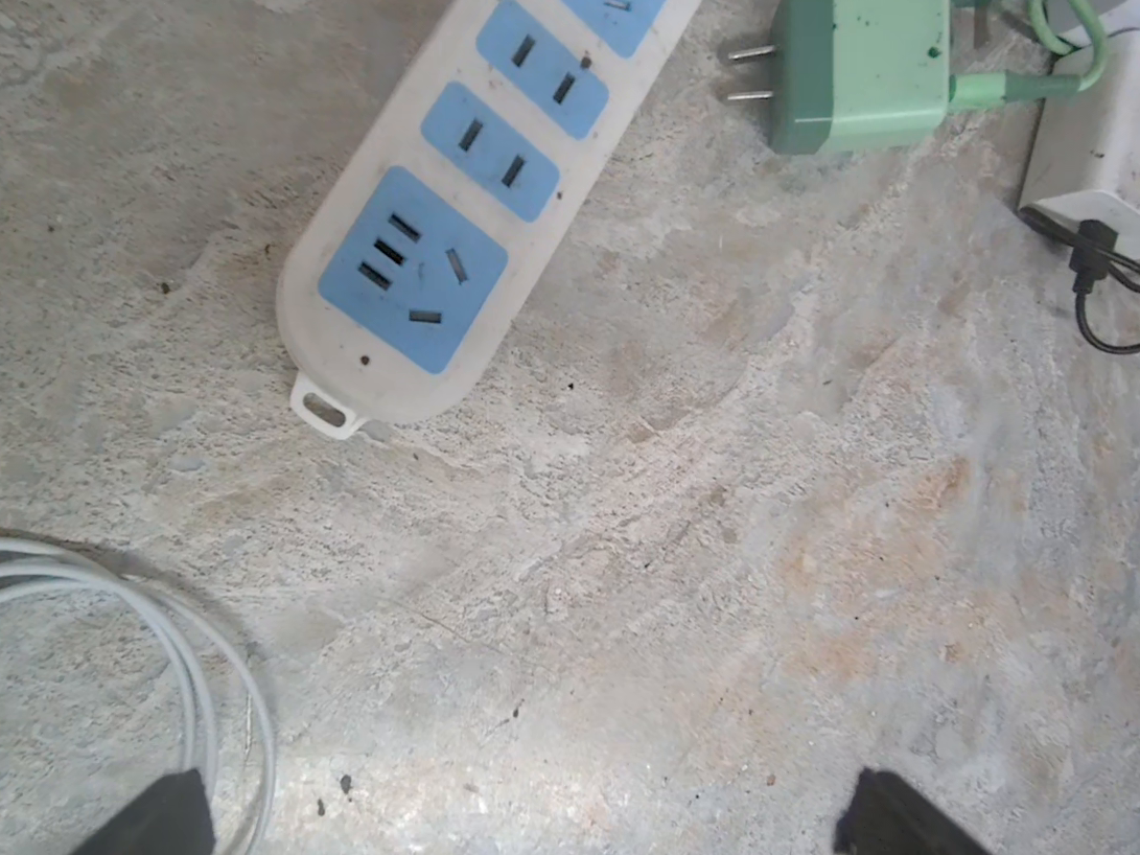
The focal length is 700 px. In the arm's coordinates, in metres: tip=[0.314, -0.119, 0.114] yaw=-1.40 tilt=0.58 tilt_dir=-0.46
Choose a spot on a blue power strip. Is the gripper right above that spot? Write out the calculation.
Blue power strip: at (514, 97)
Where the gripper would land: (400, 588)
Gap right in the picture ≈ 0.023 m
Gap up in the picture ≈ 0.116 m
Picture right, in the arm's axes = (cos(yaw), sin(yaw)) = (cos(-1.40), sin(-1.40)) = (0.170, -0.985)
Picture up, in the arm's axes = (-sin(yaw), cos(yaw)) = (0.985, 0.170)
Move = gap right · picture right + gap up · picture up = 0.023 · (0.170, -0.985) + 0.116 · (0.985, 0.170) = (0.118, -0.003) m
Goal = tip + move = (0.314, -0.119) + (0.118, -0.003) = (0.432, -0.122) m
Distance to move = √(0.118² + (-0.003)²) = 0.118 m
Lined up (within 0.02 m)? 0.118 ≥ 0.02, so no
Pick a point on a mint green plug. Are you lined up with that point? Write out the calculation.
Mint green plug: at (862, 64)
Where the gripper would land: (400, 588)
Gap right in the picture ≈ 0.125 m
Gap up in the picture ≈ 0.136 m
Picture right, in the arm's axes = (cos(yaw), sin(yaw)) = (cos(-1.40), sin(-1.40)) = (0.170, -0.985)
Picture up, in the arm's axes = (-sin(yaw), cos(yaw)) = (0.985, 0.170)
Move = gap right · picture right + gap up · picture up = 0.125 · (0.170, -0.985) + 0.136 · (0.985, 0.170) = (0.155, -0.100) m
Goal = tip + move = (0.314, -0.119) + (0.155, -0.100) = (0.469, -0.219) m
Distance to move = √(0.155² + (-0.100)²) = 0.184 m
Lined up (within 0.02 m)? 0.184 ≥ 0.02, so no
